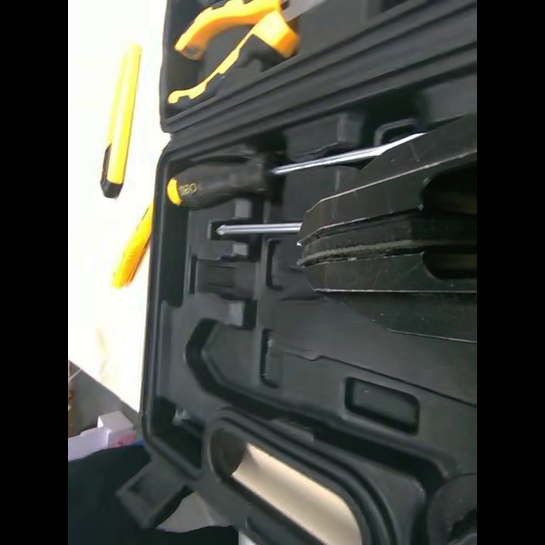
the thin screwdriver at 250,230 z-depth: 16.5 cm
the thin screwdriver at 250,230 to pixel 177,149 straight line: 7.9 cm
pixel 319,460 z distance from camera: 12.5 cm
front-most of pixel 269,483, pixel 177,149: Pixel 269,483
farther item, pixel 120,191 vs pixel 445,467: Pixel 120,191
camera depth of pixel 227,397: 17.1 cm
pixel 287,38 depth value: 14.8 cm
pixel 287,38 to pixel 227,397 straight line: 17.4 cm
